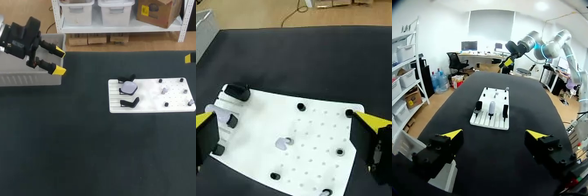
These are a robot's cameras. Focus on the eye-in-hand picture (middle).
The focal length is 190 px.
As for the point at (277, 11) and the board located at (310, 139), the farther away is the point at (277, 11).
The 3D distance between the point at (227, 154) and the point at (207, 25) comes to 41 cm.
Relative to the camera, the point at (227, 34) sits at a depth of 53 cm.
The estimated depth of the point at (322, 25) from the camera is 150 cm.
Between the point at (207, 25) and the point at (227, 154), the one lying at greater depth is the point at (207, 25).
Measured from the camera, the point at (238, 102) is 36 cm away.
The z-distance from the camera to the point at (283, 126) is 31 cm.
distance from the board located at (310, 139) to the point at (227, 34) is roughly 43 cm
